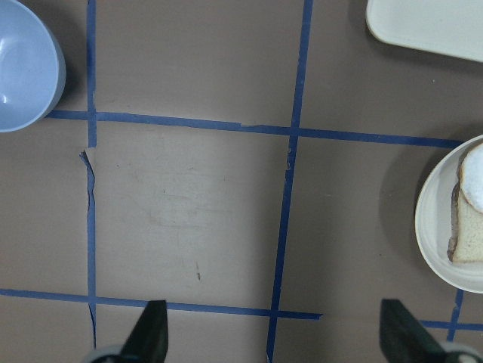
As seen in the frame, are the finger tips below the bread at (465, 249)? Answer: Yes.
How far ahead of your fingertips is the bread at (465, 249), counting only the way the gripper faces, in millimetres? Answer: Close to 264 millimetres.
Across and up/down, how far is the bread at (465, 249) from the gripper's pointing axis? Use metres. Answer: It's 0.256 metres right and 0.053 metres down.
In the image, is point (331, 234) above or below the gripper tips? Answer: Point (331, 234) appears above the gripper tips in the image.
